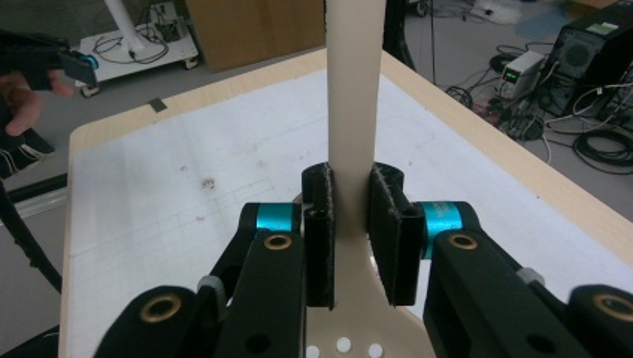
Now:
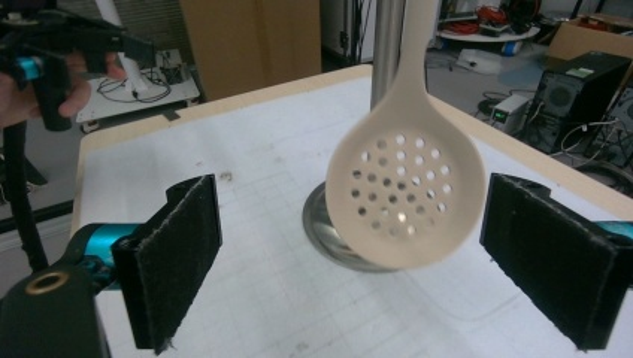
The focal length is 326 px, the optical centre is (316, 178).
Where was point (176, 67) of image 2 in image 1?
[172, 24]
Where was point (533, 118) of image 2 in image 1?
[546, 79]
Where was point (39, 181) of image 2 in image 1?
[46, 149]
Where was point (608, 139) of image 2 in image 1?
[624, 102]
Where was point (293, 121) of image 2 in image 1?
[278, 116]
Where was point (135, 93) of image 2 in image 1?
[131, 53]
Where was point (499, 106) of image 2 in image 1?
[511, 65]
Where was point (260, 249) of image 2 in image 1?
hidden
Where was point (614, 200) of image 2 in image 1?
[589, 215]
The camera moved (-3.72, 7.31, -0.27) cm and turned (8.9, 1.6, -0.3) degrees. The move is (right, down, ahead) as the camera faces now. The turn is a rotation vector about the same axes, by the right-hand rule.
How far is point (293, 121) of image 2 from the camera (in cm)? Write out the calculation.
In image 1: (278, 116)
Lens distortion: small
Corrected for the turn = (278, 116) rotated by (-8.9, -1.6, 0.3) degrees = (270, 167)
Parallax in y = 167 − 121 = 46 px
Pixels from centre = 167 − 178 = -11 px
Depth = (focal length × move down − pixels from centre × move ahead) / parallax = (326 × 7.31 − (-11) × (-0.27)) / 46 = (2383.06 − 2.97) / 46 = 2380.09 / 46 = 51.7 cm
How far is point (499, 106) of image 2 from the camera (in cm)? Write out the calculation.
In image 1: (511, 65)
Lens distortion: small
Corrected for the turn = (511, 65) rotated by (-8.9, -1.6, 0.3) degrees = (492, 121)
Parallax in y = 121 − 106 = 15 px
Pixels from centre = 121 − 178 = -57 px
Depth = (focal length × move down − pixels from centre × move ahead) / parallax = (326 × 7.31 − (-57) × (-0.27)) / 15 = (2383.06 − 15.39) / 15 = 2367.67 / 15 = 157.8 cm
